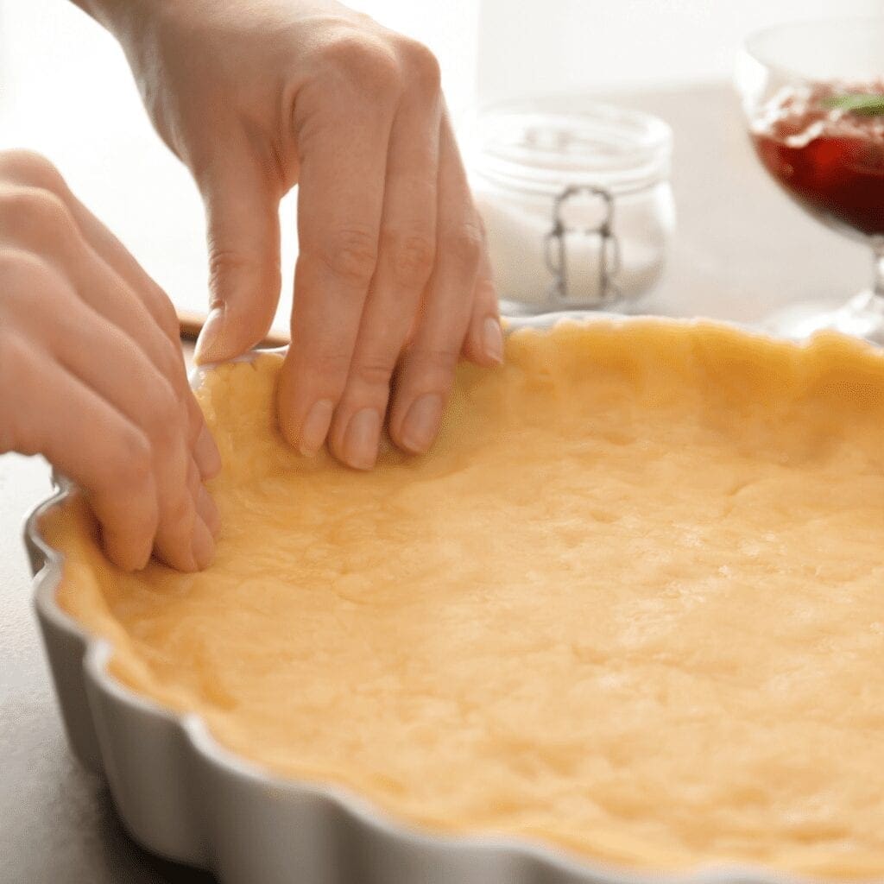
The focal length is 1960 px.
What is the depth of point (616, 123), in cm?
79.5
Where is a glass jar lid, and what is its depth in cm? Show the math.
Location: (569, 146)
Endpoints: (472, 142), (670, 151)
Span in pixels = √((670 − 472)² + (151 − 142)²) = 198 px
Real span ≈ 7.9 cm
Distance = focal length × real span / span in pixels = 1960 × 7.9 / 198 = 78.2 cm
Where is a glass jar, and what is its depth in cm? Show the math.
Location: (572, 203)
Endpoints: (542, 100), (603, 308)
Span in pixels = √((603 − 542)² + (308 − 100)²) = 217 px
Real span ≈ 8.3 cm
Distance = focal length × real span / span in pixels = 1960 × 8.3 / 217 = 75.0 cm
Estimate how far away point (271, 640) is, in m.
0.511
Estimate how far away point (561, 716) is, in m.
0.490
